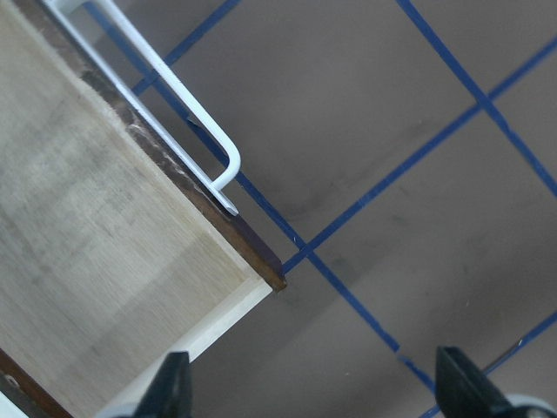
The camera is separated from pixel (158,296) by 12.1 inches.
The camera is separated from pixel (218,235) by 12.0 inches.
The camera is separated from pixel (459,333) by 17.5 inches.
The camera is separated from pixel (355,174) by 16.7 inches.
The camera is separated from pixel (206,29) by 16.0 inches.
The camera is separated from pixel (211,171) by 16.8 inches.
